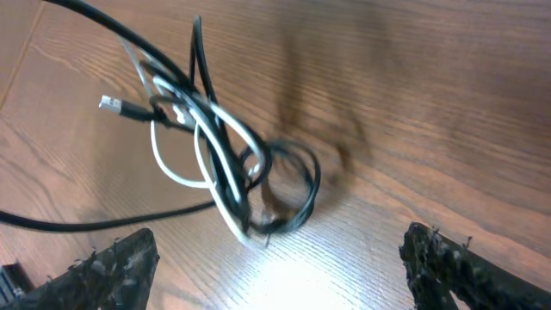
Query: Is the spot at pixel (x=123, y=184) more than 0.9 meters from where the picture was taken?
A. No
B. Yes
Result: A
